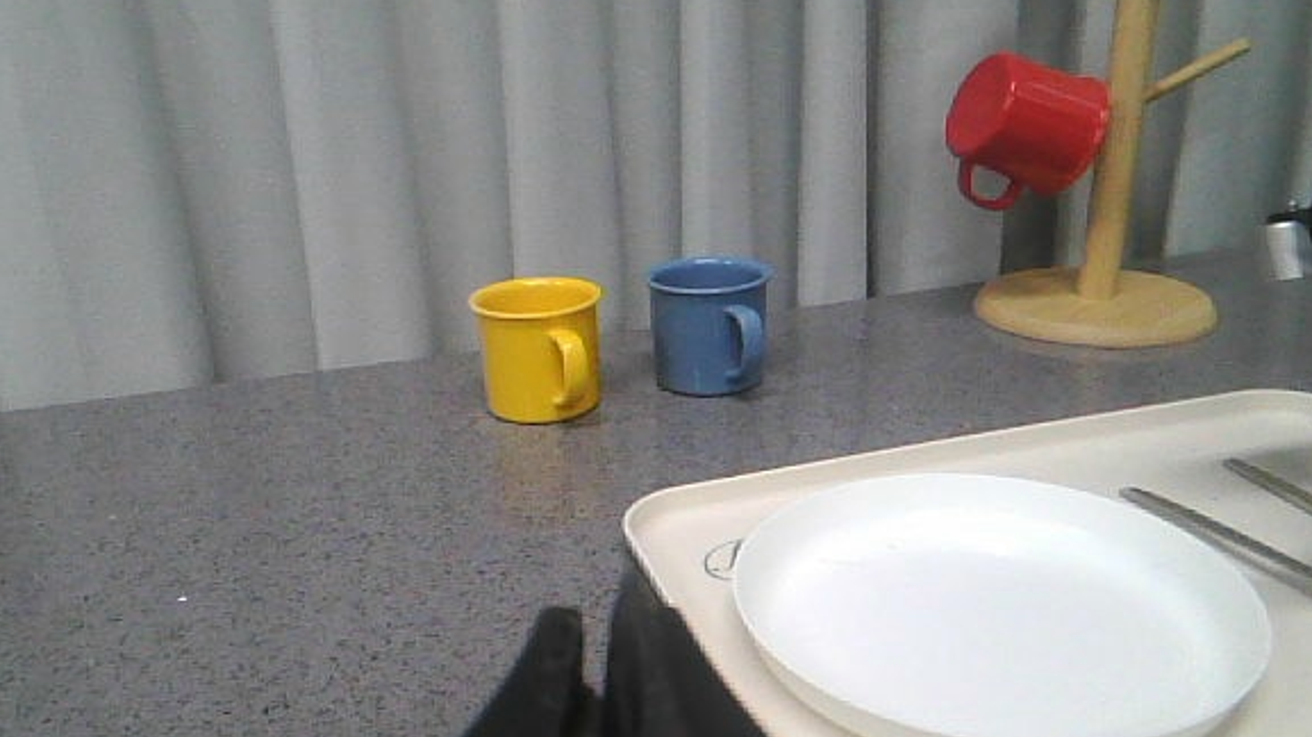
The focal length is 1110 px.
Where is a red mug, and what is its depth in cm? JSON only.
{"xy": [1026, 119], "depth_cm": 67.1}
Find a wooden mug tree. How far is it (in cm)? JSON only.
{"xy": [1092, 305], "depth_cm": 75.0}
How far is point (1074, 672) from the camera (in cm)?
38.8
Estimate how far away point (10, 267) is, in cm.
67.6
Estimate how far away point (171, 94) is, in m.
0.68
